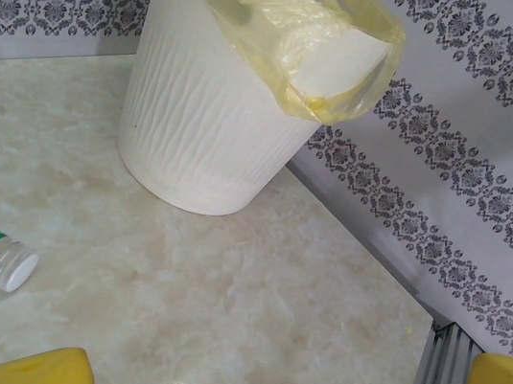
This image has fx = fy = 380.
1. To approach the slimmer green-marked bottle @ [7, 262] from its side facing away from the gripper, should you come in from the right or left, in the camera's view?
left
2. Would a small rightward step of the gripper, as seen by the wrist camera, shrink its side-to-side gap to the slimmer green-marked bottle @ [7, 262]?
no
